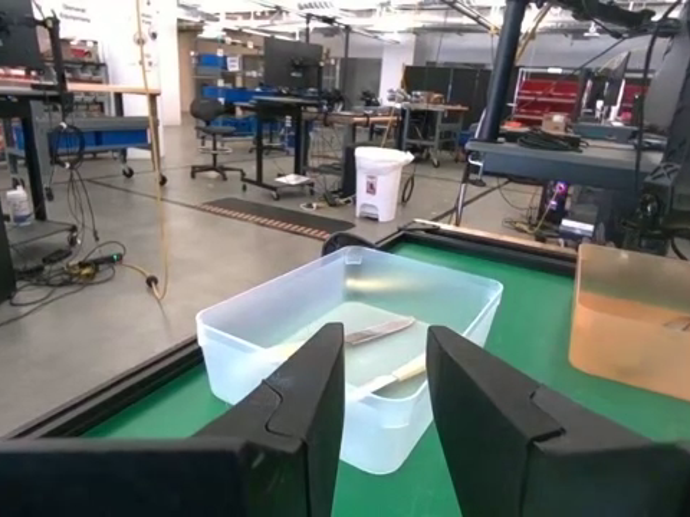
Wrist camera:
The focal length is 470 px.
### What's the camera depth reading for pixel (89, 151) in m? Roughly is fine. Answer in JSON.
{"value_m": 4.4}

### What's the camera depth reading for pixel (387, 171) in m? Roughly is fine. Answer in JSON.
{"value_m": 3.8}

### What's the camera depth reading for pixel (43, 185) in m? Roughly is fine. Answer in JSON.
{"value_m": 3.2}

